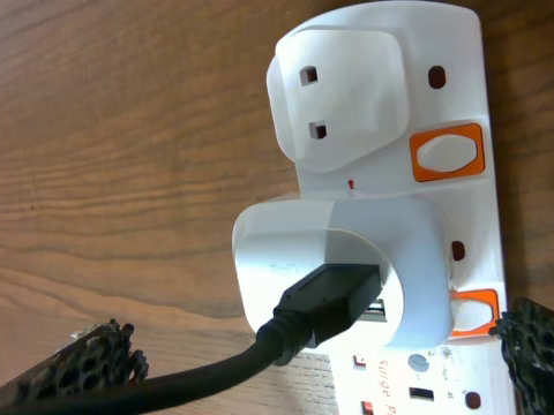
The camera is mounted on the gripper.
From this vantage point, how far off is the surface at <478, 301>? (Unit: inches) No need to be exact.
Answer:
around 5 in
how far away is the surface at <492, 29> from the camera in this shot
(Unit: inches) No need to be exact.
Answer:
around 5 in
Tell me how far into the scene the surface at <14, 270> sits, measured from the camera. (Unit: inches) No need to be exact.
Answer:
around 13 in
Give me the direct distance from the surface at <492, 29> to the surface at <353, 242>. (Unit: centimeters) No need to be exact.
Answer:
around 9 cm
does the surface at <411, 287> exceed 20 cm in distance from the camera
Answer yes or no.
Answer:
no
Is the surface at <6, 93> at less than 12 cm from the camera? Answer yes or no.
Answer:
no
